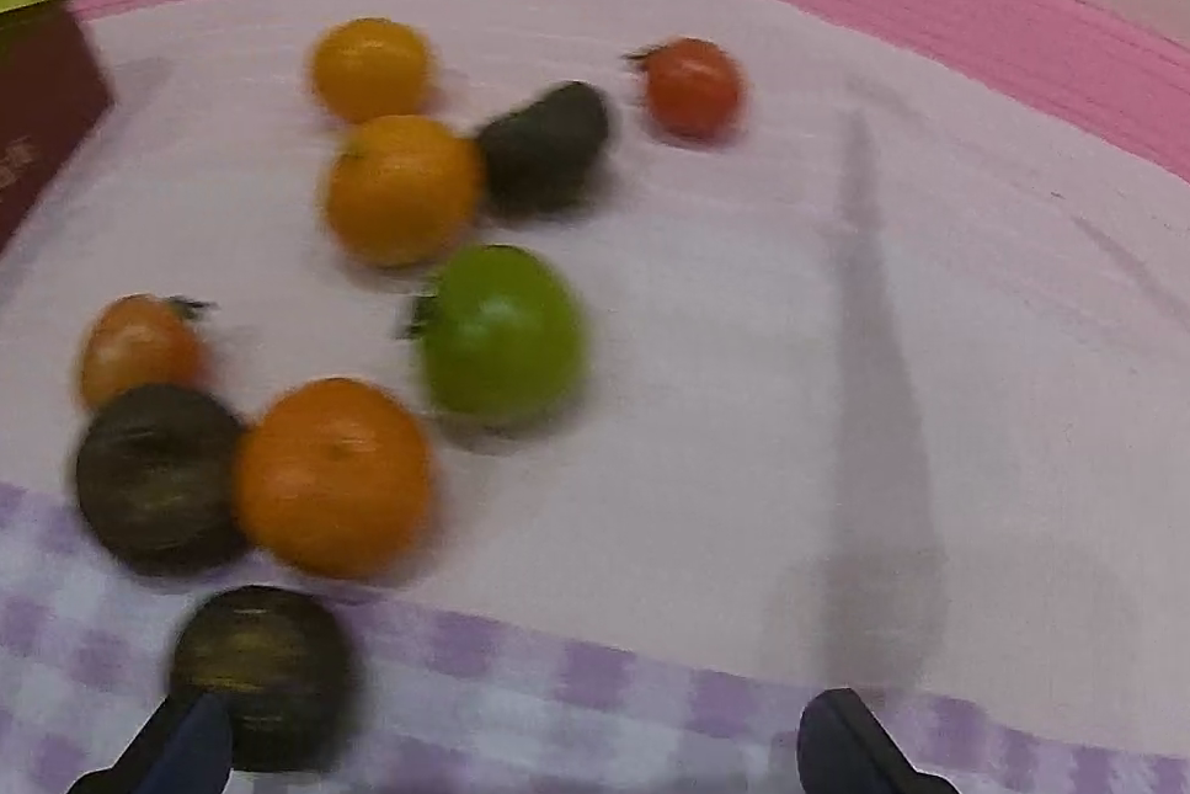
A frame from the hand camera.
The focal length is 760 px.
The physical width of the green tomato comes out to 3.3 cm.
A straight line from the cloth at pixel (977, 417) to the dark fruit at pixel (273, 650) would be 16.1 cm long.
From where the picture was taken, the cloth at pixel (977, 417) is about 15.6 cm away.
